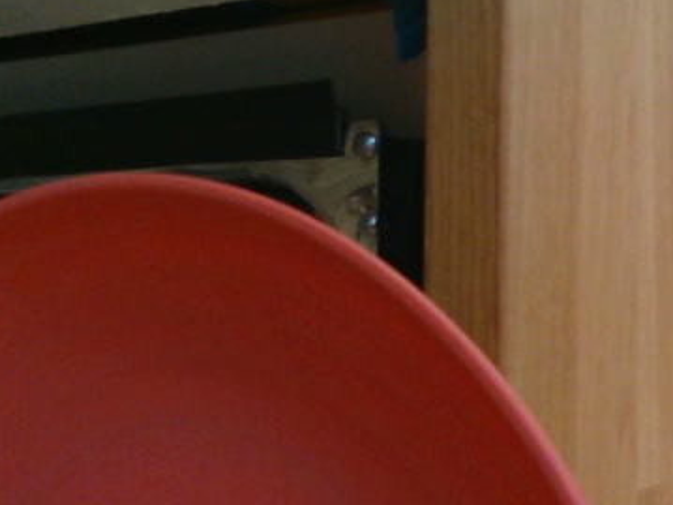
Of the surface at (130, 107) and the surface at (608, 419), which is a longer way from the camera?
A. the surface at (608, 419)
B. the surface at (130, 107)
B
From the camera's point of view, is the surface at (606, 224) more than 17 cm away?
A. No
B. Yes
B
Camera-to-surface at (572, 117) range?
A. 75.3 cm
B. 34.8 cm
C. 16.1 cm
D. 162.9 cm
B
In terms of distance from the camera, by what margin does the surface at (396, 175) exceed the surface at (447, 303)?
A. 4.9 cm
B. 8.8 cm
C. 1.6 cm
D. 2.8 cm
A
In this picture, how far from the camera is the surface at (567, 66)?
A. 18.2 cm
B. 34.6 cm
B
